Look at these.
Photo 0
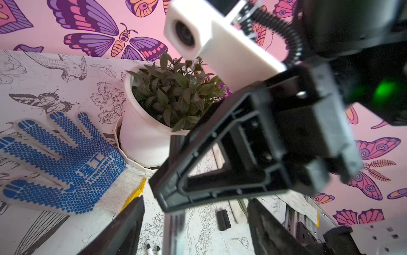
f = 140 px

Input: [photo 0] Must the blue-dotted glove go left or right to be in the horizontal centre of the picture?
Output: Right
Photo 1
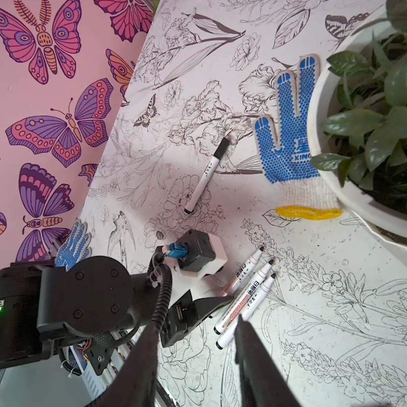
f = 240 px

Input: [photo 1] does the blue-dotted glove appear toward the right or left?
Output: Right
